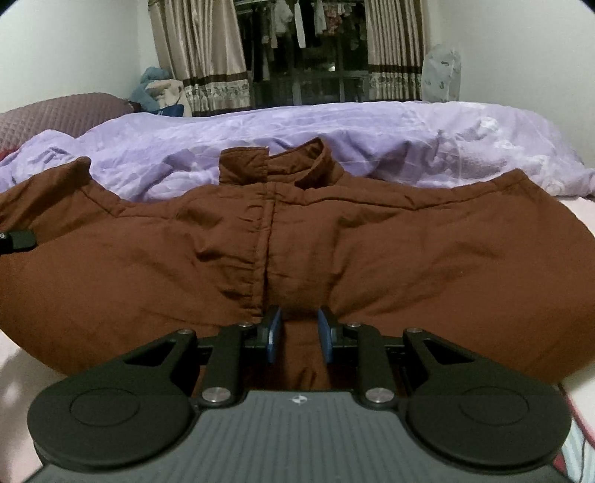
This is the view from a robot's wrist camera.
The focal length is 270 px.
**Between pixel x=183, y=126 and pixel x=317, y=256, what's closest to the camera?**
Pixel x=317, y=256

**Is pixel x=216, y=56 or pixel x=172, y=134 the nearer one?**
Pixel x=172, y=134

**I'd like the distance from the camera to pixel x=164, y=153. Give it in meters. No need to be exact.**
0.54 meters

**Given 3 meters, is pixel x=123, y=103 nearer the camera than that?**
Yes

**please estimate depth for pixel x=491, y=73
Give it in meters. No need to be exact.**
1.19 meters

**Could you tell me how far apart pixel x=123, y=103 and pixel x=164, y=153 really are? Give it in meters. No need to be exact.**
1.61 meters

**Roughly how far is pixel x=491, y=73 from pixel x=216, y=56 in the actual scene? Give it in meters. No need to be exact.**
1.98 meters

